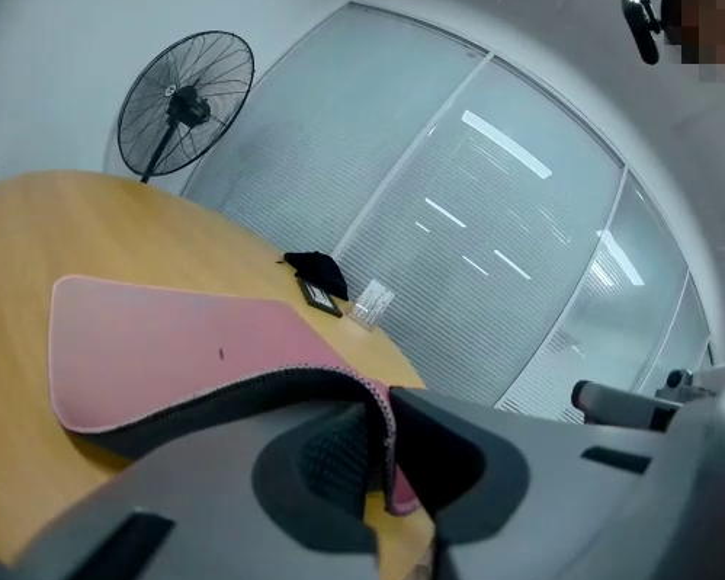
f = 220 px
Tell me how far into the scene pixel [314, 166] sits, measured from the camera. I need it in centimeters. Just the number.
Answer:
94.3
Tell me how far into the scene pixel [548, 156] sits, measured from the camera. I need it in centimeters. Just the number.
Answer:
78.9
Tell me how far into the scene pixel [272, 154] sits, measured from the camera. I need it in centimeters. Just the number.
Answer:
96.1
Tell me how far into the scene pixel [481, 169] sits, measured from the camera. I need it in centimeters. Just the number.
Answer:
85.3
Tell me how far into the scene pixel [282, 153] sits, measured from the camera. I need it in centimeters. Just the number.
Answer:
95.5
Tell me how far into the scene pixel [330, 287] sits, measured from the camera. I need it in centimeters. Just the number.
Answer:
74.6
